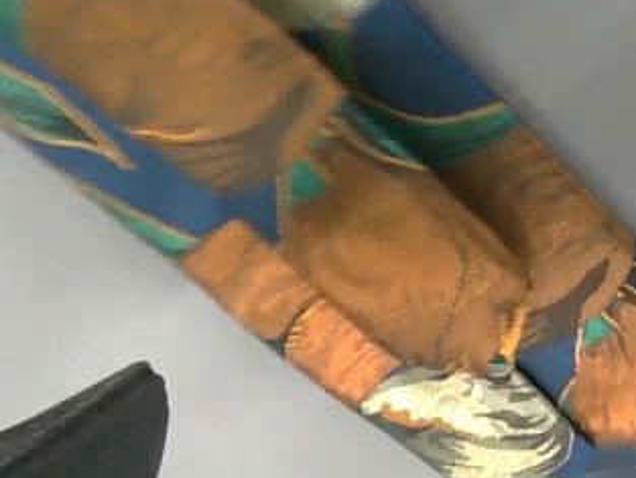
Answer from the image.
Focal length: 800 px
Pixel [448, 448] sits 18.9 cm from the camera.
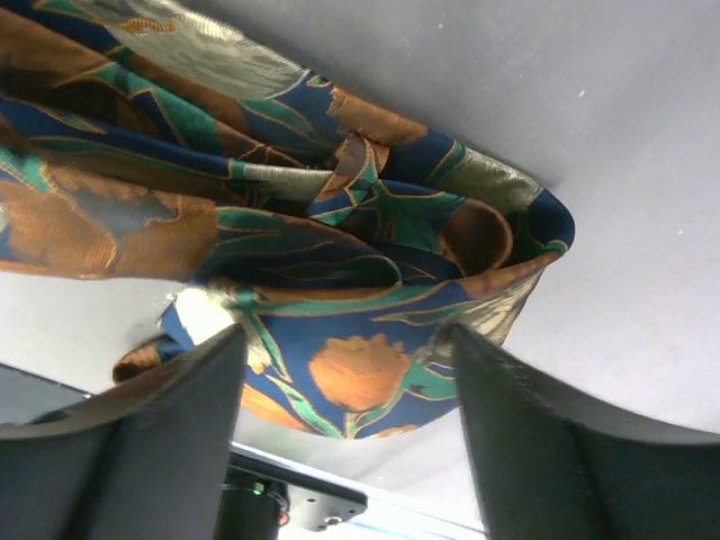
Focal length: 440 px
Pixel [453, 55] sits 13.4 cm from the camera.
